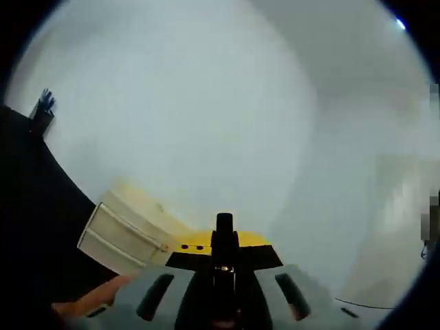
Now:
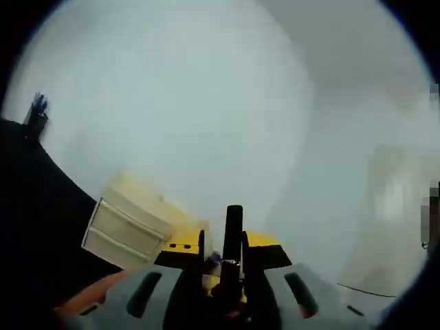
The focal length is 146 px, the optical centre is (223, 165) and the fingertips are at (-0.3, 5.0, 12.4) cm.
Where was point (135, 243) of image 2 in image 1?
[132, 249]
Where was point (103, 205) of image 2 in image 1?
[102, 208]
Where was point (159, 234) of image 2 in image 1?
[156, 242]
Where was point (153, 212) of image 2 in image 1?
[151, 220]
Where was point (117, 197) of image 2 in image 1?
[116, 203]
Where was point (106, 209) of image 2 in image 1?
[104, 213]
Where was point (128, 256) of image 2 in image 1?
[125, 262]
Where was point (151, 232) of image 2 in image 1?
[148, 239]
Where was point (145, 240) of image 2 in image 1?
[142, 247]
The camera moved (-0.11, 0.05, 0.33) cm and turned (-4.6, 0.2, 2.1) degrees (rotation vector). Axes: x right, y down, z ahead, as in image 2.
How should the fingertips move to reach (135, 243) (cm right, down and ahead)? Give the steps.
In image 1: (132, 249)
Lens distortion: too large to triangulate
Depth ≈ 19.1 cm
Right of the camera ≈ -15.0 cm
Down from the camera ≈ 13.5 cm
From the fingertips = (right, down, depth) - fingertips = (-15.0, 13.5, 19.1) - (-0.3, 5.0, 12.4) = (-14.7, 8.5, 6.7) cm
Between the fingers? no
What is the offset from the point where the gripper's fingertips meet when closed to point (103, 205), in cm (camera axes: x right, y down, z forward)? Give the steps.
In image 1: (102, 208)
Lens distortion: too large to triangulate
Depth ≈ 15.9 cm
Right of the camera ≈ -18.1 cm
Down from the camera ≈ 6.1 cm
From the fingertips = (right, down, depth) - fingertips = (-18.1, 6.1, 15.9) - (-0.3, 5.0, 12.4) = (-17.8, 1.1, 3.5) cm
Between the fingers? no
